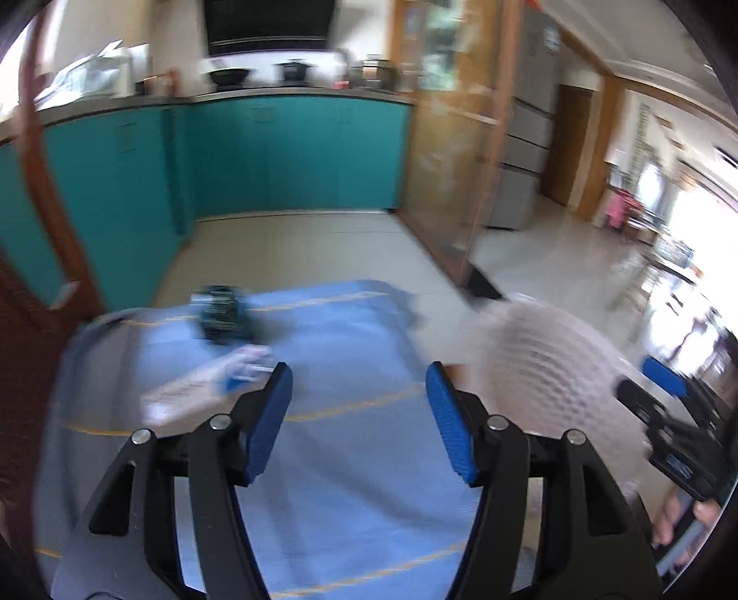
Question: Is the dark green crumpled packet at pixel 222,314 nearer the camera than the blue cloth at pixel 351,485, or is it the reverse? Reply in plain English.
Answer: Pretty sure it's the blue cloth.

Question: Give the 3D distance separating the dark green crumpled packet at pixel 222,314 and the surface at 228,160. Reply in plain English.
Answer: 1499 mm

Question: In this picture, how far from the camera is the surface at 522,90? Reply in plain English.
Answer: Its depth is about 1266 mm.

